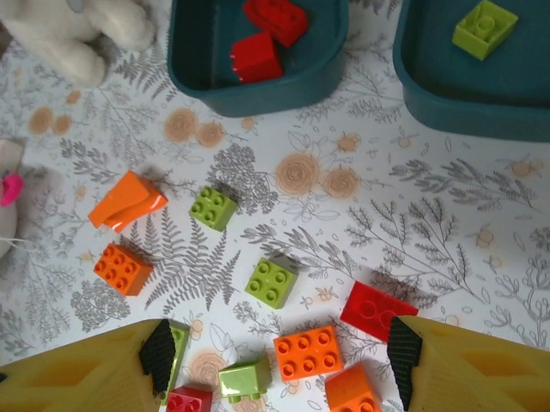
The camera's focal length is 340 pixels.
Prompt: Using pixel coordinates with the origin at the top-left corner, does the green brick at pixel (212, 208) have a smaller x value than the bumpy orange lego at pixel (306, 354)?
1. yes
2. no
Response: 1. yes

Prompt: Which side edge of the image does the orange brick at pixel (350, 394) manage to be nearer to than the smooth curved orange lego at pixel (134, 196), right or left?
1. right
2. left
Response: 1. right

Prompt: After a pan to centre the smooth curved orange lego at pixel (134, 196) that stops halfway, on which side of centre does the smooth curved orange lego at pixel (134, 196) remain, left or right?
1. right
2. left
Response: 2. left

Prompt: Tap the green brick at pixel (212, 208) on its left side, camera view. Does the green brick at pixel (212, 208) end up closer or farther, relative to the bumpy orange lego at pixel (306, 354)?
1. farther
2. closer
Response: 2. closer

